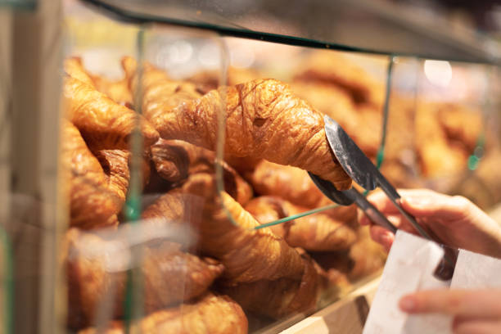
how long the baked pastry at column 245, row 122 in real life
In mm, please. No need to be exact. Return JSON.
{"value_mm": 164}
